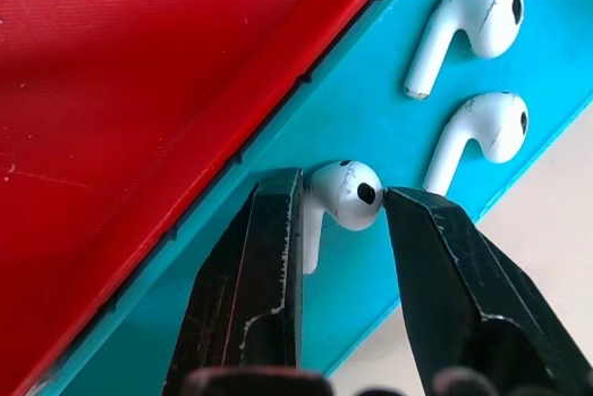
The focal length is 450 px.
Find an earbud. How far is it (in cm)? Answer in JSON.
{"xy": [493, 118], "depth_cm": 9.9}
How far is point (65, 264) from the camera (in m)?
0.094
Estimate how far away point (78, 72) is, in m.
0.083
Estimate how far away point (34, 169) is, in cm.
8.7
